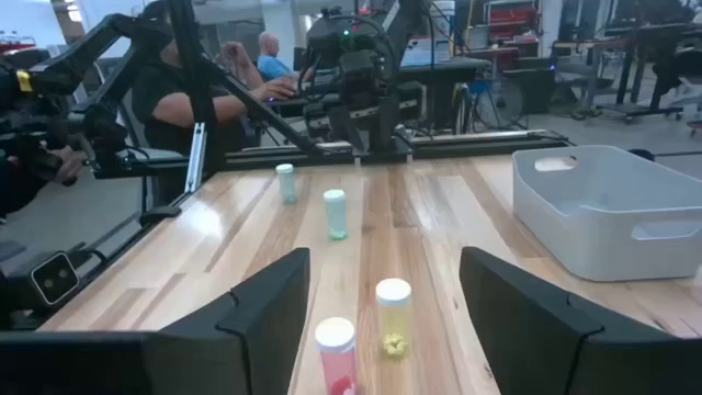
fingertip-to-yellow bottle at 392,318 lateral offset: right: 2cm
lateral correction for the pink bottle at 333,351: left
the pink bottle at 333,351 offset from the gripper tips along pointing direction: 8cm
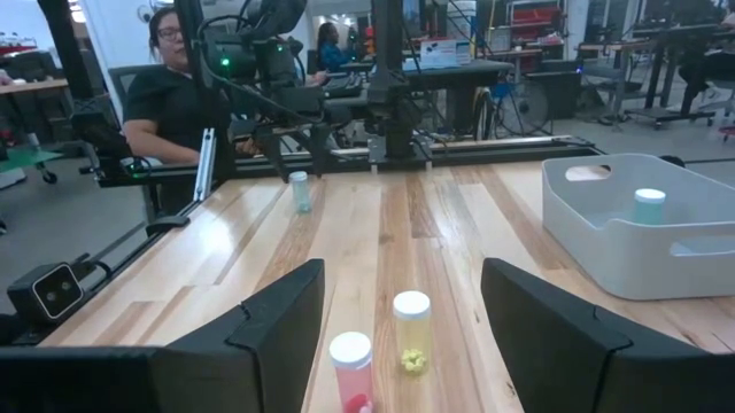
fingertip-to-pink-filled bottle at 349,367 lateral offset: left: 2cm
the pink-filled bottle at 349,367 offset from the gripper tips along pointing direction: 8cm
